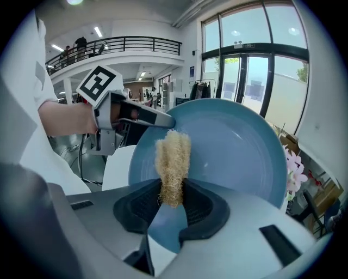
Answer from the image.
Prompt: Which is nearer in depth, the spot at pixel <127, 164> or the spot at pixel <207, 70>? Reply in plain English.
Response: The spot at pixel <127, 164> is nearer.

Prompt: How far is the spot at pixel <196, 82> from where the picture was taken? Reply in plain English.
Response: That's 2.84 m.

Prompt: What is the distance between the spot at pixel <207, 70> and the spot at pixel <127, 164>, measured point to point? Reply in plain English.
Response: Roughly 3.87 m.

